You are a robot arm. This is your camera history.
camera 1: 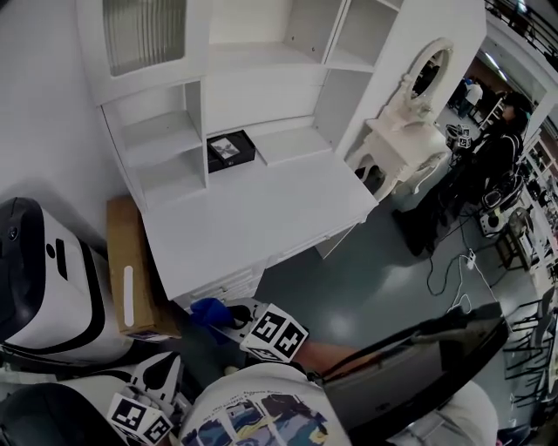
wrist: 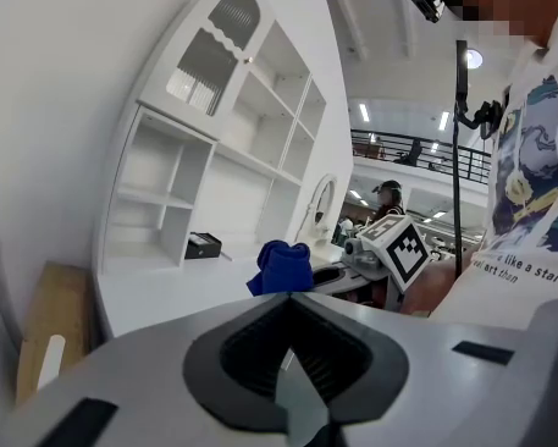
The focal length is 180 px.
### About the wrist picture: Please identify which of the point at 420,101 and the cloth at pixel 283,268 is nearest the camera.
The cloth at pixel 283,268.

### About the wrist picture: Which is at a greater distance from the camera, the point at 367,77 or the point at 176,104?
The point at 367,77.

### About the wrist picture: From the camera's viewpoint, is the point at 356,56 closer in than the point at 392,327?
Nope.

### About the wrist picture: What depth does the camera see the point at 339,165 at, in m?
2.22 meters.

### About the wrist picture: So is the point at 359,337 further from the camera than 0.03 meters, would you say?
Yep.

